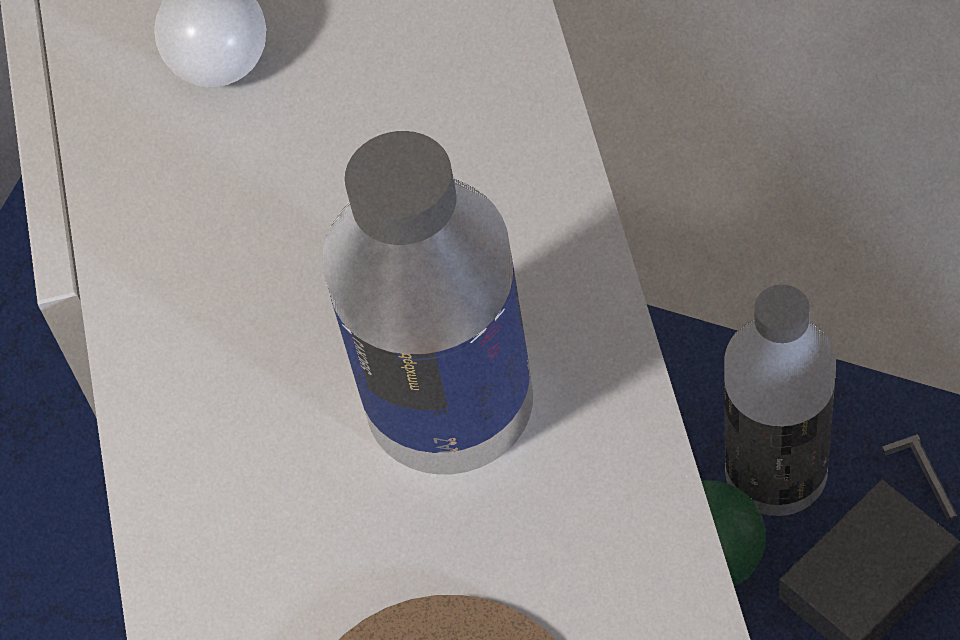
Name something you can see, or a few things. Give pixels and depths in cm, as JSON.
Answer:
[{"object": "ball", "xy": [210, 39], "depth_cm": 75.2}]

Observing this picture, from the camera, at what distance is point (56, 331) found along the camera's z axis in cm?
75.8

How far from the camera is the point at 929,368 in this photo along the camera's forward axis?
2281 millimetres

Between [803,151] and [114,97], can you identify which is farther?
[803,151]

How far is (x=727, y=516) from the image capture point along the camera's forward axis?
1252 mm

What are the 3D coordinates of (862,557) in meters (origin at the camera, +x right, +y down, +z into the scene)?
(0.226, 0.140, 1.269)

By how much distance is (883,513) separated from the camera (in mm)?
1282

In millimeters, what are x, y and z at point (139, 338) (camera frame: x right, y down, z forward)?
(-116, 6, 729)

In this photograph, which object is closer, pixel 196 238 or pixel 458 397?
pixel 458 397

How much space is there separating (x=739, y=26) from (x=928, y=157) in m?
0.29

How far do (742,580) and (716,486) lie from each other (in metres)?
0.06

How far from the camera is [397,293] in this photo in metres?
0.61

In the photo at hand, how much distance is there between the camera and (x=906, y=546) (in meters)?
1.27

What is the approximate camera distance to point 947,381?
89.41 inches

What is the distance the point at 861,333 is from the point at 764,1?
0.47m

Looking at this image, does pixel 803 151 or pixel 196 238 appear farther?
pixel 803 151

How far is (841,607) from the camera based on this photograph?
1253mm

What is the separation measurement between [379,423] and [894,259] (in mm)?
1751
